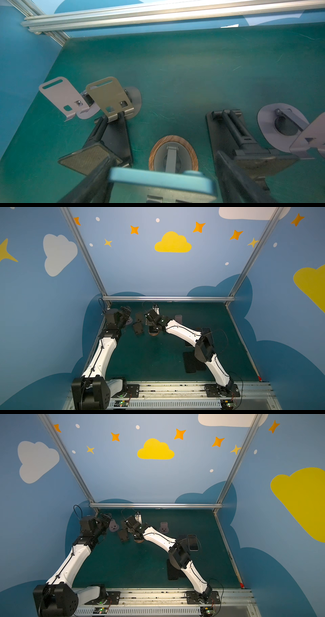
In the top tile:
The phone located at (158, 179) sits 67 millimetres from the camera.
I need to move sideways to line up with the phone located at (158, 179), and the move is 2 millimetres left.
